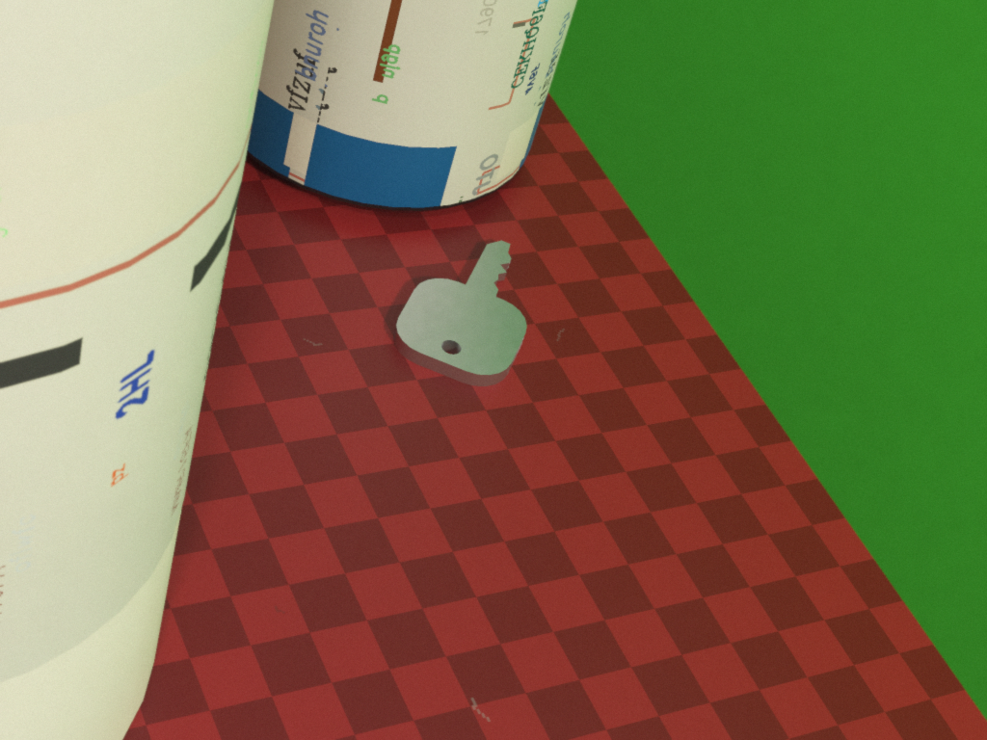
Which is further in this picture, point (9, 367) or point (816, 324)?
point (816, 324)

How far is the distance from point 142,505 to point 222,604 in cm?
7.2

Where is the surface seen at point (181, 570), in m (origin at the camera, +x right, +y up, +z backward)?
(-0.053, -0.034, -0.302)

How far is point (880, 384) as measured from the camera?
56.4cm

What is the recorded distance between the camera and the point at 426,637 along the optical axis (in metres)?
0.304

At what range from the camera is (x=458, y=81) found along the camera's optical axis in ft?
1.172

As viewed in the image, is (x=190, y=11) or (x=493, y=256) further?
(x=493, y=256)

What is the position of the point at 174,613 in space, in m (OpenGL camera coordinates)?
(-0.052, -0.040, -0.295)

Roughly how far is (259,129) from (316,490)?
0.090 m

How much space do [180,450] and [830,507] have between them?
157 mm

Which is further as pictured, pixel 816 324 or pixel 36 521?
pixel 816 324

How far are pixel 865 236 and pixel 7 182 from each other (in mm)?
422

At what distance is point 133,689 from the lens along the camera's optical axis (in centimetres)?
26.9

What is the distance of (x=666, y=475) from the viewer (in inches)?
13.62

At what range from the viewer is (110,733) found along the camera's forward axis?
0.268 meters

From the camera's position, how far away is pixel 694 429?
0.357 metres

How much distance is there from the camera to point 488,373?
1.148 ft
